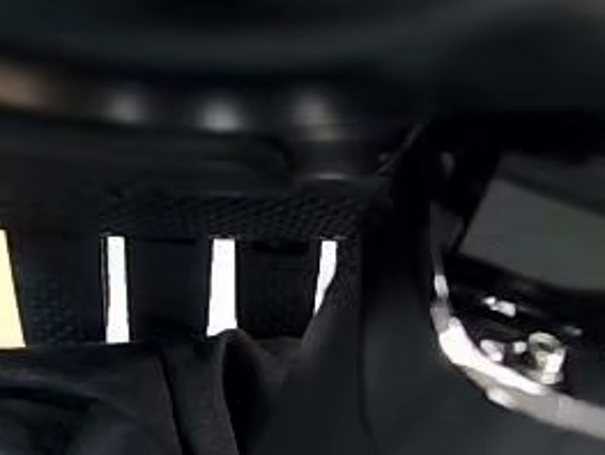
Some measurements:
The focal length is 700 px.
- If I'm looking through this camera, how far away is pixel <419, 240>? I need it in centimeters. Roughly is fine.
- 6 cm
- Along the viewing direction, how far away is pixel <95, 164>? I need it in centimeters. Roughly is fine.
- 6 cm
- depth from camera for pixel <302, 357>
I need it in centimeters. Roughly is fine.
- 6 cm
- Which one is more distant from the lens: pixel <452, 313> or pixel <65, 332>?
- Pixel <65, 332>
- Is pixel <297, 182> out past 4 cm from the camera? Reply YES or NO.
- YES
